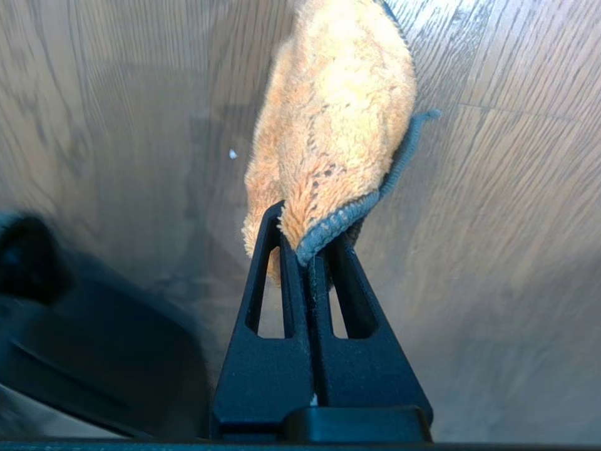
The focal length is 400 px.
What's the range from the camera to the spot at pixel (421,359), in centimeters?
It's roughly 68.3 centimeters from the lens.
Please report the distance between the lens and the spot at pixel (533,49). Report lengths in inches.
Its depth is about 17.1 inches.
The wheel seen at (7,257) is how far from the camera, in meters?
About 0.453 meters.
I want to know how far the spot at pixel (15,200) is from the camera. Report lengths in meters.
The spot at pixel (15,200) sits about 0.500 meters away.
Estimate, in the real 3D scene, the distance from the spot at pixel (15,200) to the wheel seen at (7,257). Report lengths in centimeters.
Best guess: 8.9 centimeters.
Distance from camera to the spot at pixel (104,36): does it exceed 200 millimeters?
Yes.
